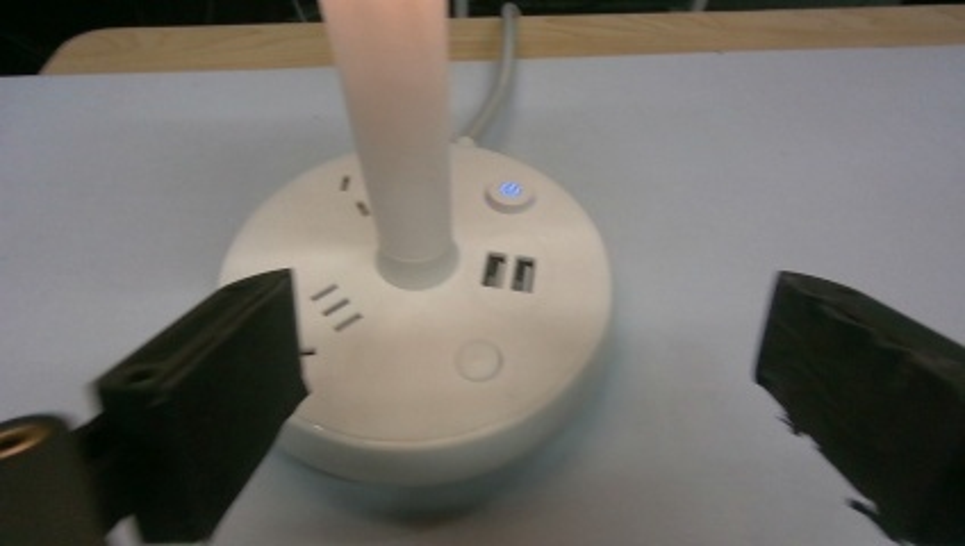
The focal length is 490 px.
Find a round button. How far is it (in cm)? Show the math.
Location: (476, 358)
Opposite edges: (456, 361), (501, 361)
Size in pixels = 501 - 456 = 45 px
True size ~ 1.1 cm
Depth = focal length * true size / size in pixels = 490 * 1.1 / 45 = 12.0 cm
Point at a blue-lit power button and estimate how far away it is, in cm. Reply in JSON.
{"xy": [510, 199], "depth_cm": 15.7}
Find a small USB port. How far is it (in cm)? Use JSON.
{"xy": [524, 274], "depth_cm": 14.2}
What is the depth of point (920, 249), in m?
0.193
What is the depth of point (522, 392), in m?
0.120
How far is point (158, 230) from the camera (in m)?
0.187
